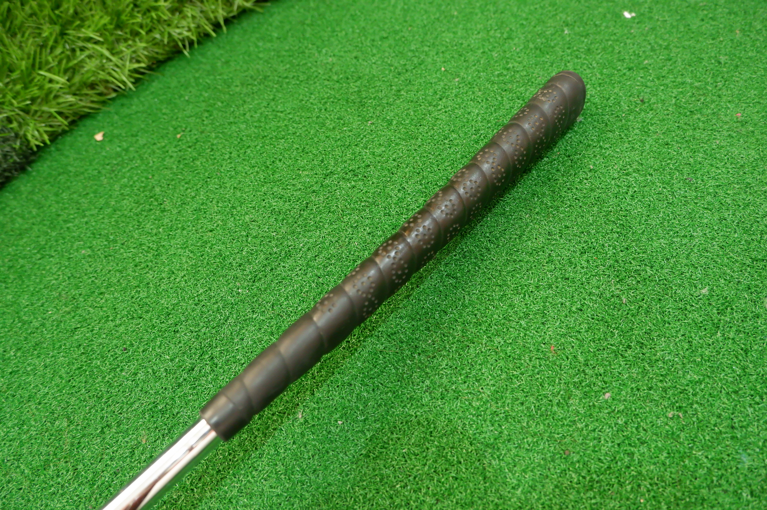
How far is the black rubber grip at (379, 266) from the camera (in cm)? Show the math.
Opposite edges: (214, 429), (582, 82)
Actual size: about 26.3 cm
Size in pixels = sqrt((582 - 214)^2 + (429 - 82)^2) = 506 px
Focal length: about 490 px
Distance from the camera = focal length * actual size / size in pixels = 490 * 26.3 / 506 = 25.5 cm
